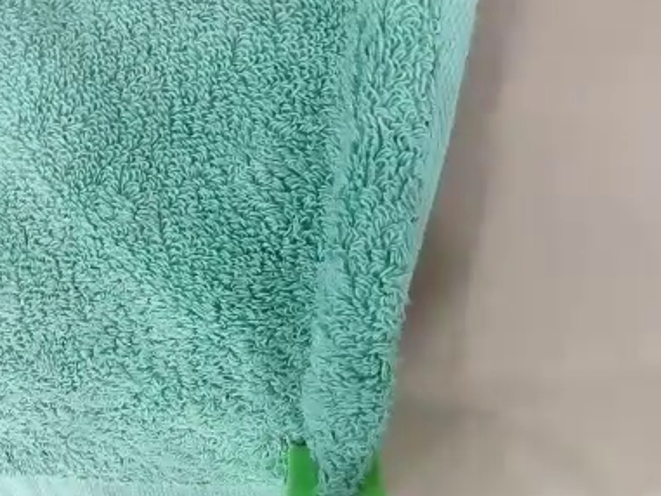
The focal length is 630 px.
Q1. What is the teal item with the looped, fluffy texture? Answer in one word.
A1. Towel

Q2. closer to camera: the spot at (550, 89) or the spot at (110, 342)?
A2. the spot at (550, 89)

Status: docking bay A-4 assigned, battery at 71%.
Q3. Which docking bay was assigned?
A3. Bay A-4

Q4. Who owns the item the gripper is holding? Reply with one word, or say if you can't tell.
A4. Unknown

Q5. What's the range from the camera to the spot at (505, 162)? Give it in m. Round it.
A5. 0.13 meters

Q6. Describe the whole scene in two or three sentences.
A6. A teal terry cloth with a looped texture fills the left and middle of the view, with a thick folded edge running down its right side. Bright green gripper tips show at the bottom, on either side of that edge. A plain, blurry beige surface fills the right side.

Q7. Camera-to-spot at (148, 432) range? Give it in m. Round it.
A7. 0.15 meters

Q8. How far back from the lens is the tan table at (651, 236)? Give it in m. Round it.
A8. 0.13 meters

